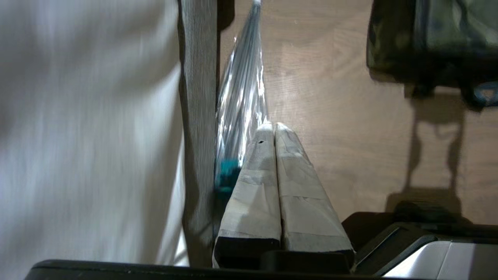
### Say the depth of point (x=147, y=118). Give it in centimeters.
18.0 cm

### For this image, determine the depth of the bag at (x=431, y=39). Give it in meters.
0.401 m

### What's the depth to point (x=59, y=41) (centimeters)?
10.2 cm

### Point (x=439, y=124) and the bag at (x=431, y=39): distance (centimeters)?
25.7 cm

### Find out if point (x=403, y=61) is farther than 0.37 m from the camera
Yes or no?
yes

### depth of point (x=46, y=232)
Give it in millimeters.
94 mm

